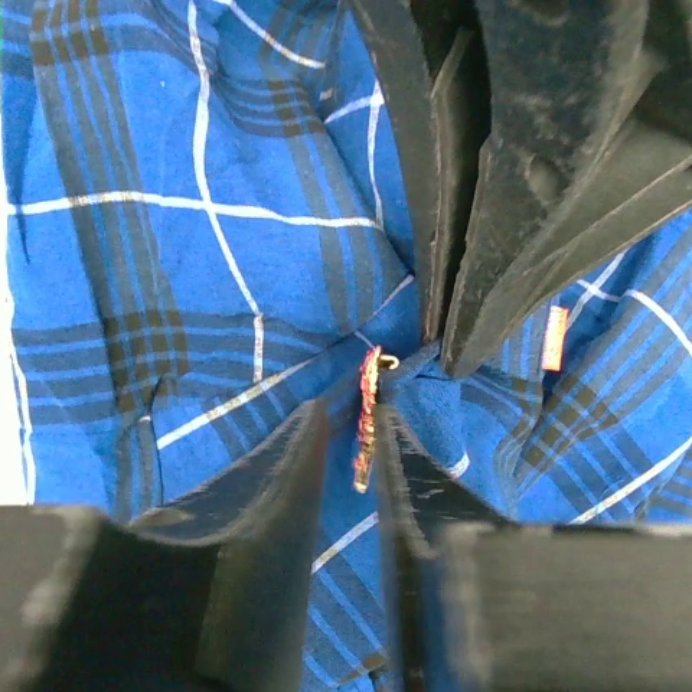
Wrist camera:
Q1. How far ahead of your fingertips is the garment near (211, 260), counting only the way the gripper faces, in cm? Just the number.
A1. 6.0

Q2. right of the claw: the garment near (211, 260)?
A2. no

